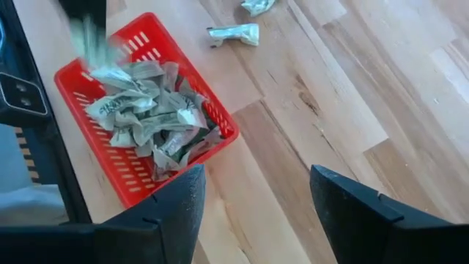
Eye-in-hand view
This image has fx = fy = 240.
Operator: How far should you strafe to line up with the red basket @ (150,44) (centimeters)? No need to be exact. Tell me briefly.
Robot: Around 10 centimetres to the left.
Operator: Which one, up or down in the camera frame, makes the tool point straight at the red basket @ (150,44)? Tell me briefly.
Robot: The answer is up.
Operator: Project the fingertip-to-red basket @ (150,44) vector onto the approach axis: how long is it (centimeters)? No need to be exact. Tell me briefly.
Robot: 17 centimetres.
